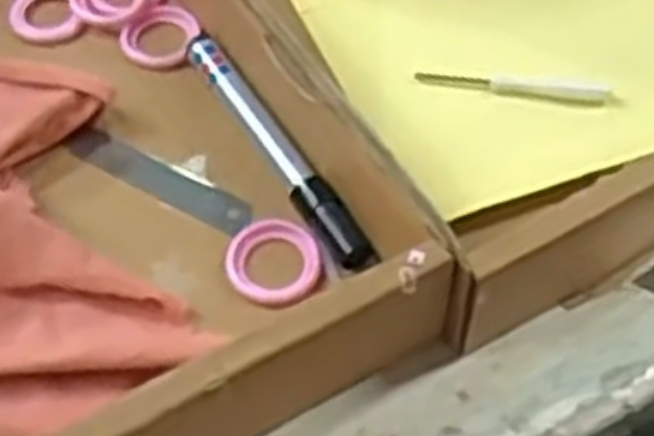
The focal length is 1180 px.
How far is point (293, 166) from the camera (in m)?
0.49
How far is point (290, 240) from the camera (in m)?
0.47
